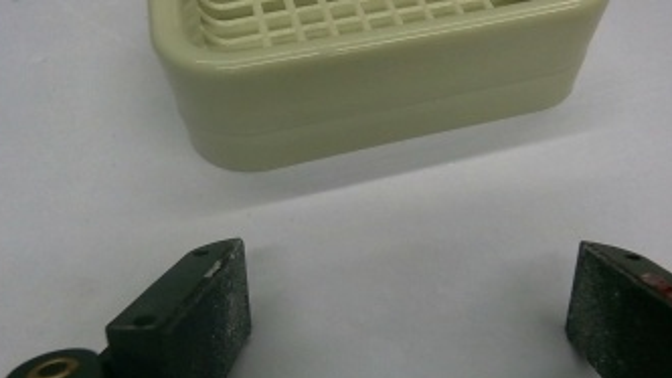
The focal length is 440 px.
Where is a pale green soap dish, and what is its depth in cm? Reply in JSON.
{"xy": [310, 79], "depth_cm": 10.4}
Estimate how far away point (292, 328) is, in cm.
10.2
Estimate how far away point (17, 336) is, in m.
0.100
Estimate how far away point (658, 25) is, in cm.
15.6
